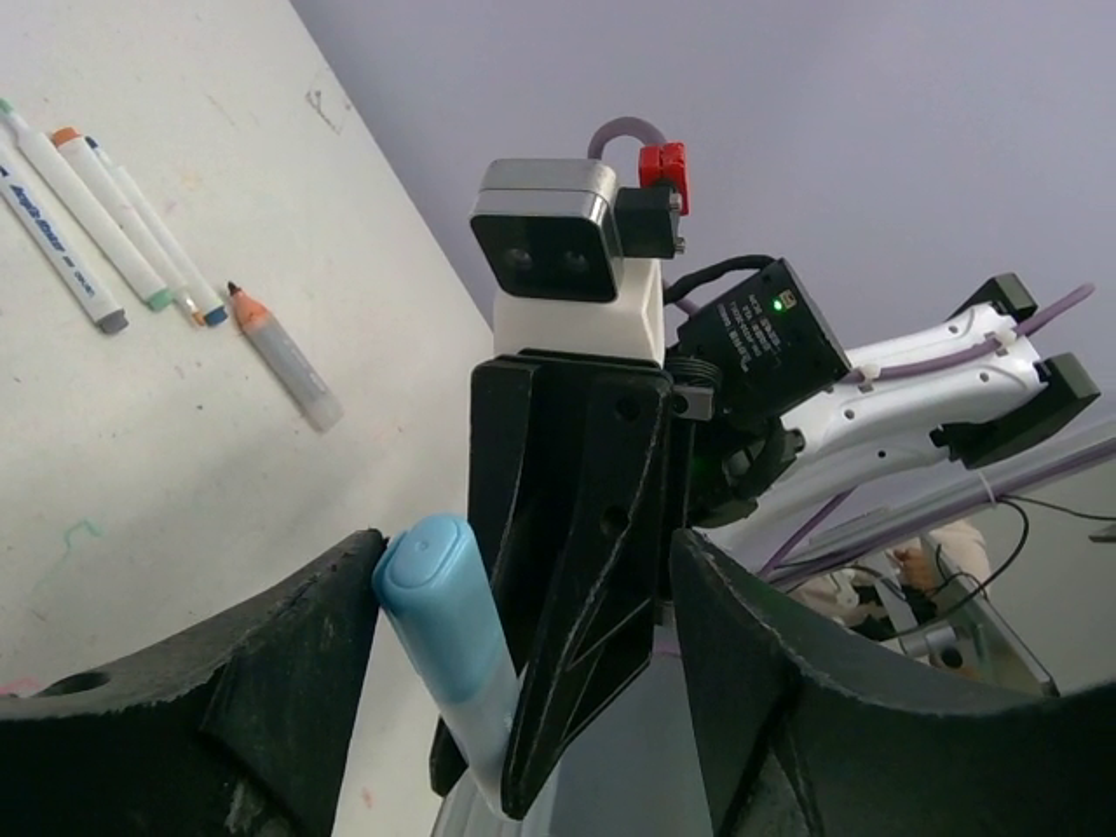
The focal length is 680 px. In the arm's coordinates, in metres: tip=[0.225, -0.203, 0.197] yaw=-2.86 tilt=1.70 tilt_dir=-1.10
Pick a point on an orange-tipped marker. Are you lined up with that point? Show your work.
Orange-tipped marker: at (279, 358)
Going straight down, the gripper lands at: (6, 788)
Gap right in the picture ≈ -0.007 m (measured parallel to the ground, though from here the point appears right of the landing spot)
Gap up in the picture ≈ 0.251 m
Picture right, in the arm's axes = (cos(yaw), sin(yaw)) = (cos(-2.86), sin(-2.86)) = (-0.961, -0.278)
Picture up, in the arm's axes = (-sin(yaw), cos(yaw)) = (0.278, -0.961)
Move = gap right × picture right + gap up × picture up = -0.007 × (-0.961, -0.278) + 0.251 × (0.278, -0.961) = (0.077, -0.239) m
New position = tip + move = (0.225, -0.203) + (0.077, -0.239) = (0.302, -0.442) m
Distance to move = √(0.077² + (-0.239)²) = 0.251 m
Lined up (within 0.02 m)? 0.251 ≥ 0.02, so no
